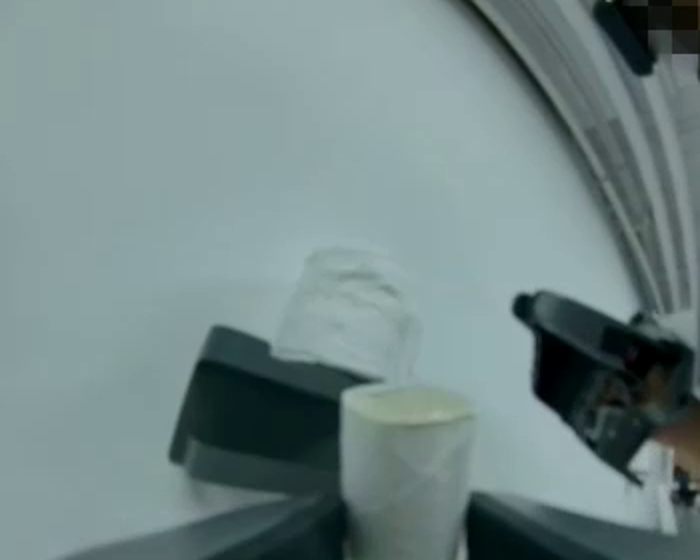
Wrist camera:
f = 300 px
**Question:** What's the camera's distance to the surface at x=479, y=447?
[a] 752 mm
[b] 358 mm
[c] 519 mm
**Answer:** b

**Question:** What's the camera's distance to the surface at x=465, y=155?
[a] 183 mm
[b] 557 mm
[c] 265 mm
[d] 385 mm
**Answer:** b

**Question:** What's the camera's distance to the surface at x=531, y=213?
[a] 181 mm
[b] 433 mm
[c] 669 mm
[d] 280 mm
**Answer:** c

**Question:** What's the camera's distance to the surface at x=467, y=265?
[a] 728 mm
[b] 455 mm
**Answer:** b

